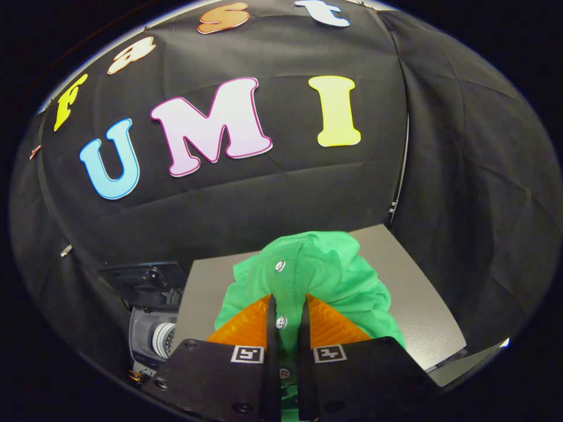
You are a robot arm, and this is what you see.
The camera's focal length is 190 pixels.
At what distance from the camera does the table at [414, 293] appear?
190 mm.

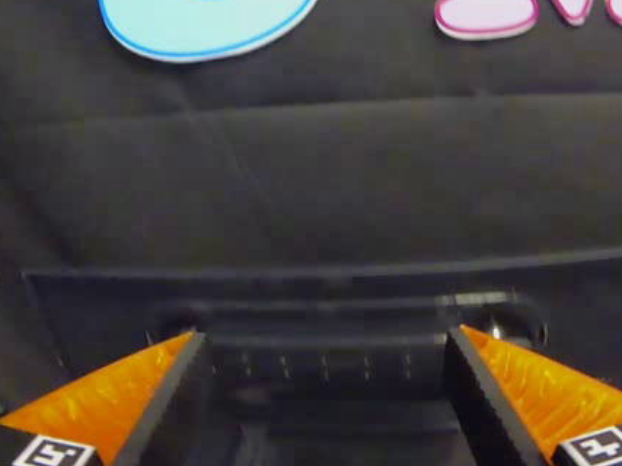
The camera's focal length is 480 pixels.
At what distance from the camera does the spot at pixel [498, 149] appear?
482 mm.

